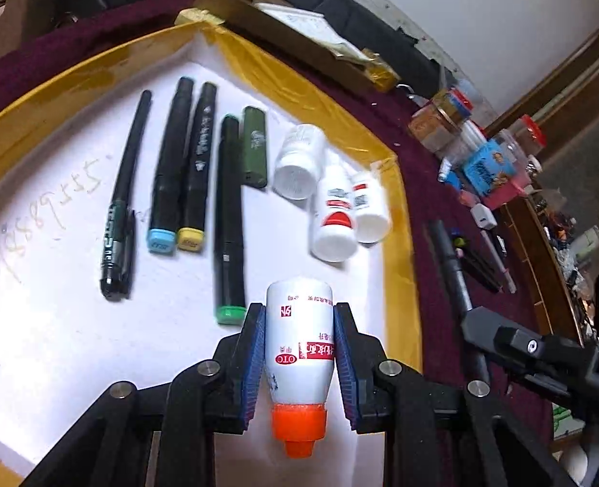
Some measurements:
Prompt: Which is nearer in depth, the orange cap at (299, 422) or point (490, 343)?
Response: The orange cap at (299, 422)

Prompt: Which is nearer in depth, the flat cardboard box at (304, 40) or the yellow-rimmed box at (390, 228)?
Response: The yellow-rimmed box

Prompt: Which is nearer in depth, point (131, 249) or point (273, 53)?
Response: Point (131, 249)

